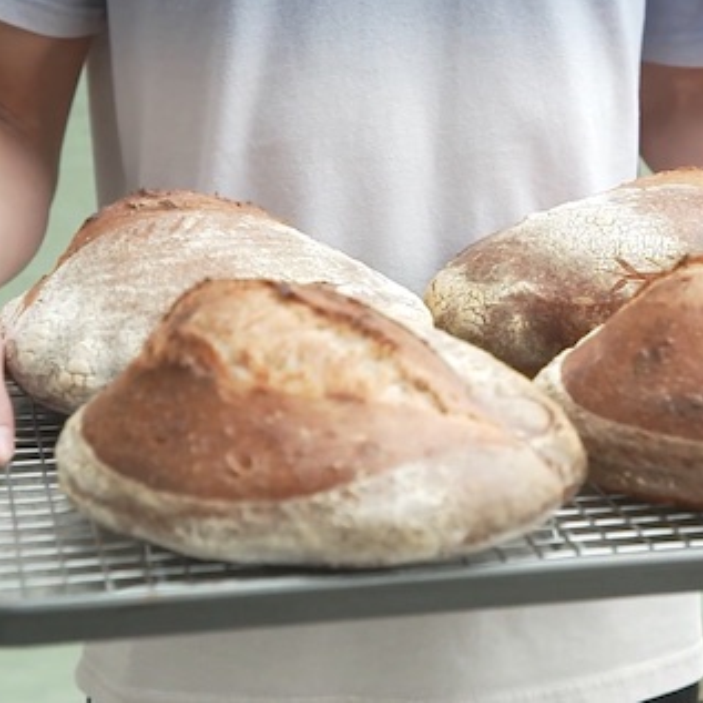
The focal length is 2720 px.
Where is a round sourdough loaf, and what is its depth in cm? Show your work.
Position in the image: (313, 435)
Endpoints: (69, 422), (584, 457)
Span in pixels = √((584 - 69)² + (457 - 422)²) = 516 px
True span ≈ 23.0 cm
Depth = focal length × true span / span in pixels = 2720 × 23.0 / 516 = 121.2 cm
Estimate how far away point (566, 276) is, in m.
1.410
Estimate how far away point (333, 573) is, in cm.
119.1
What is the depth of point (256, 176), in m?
1.547
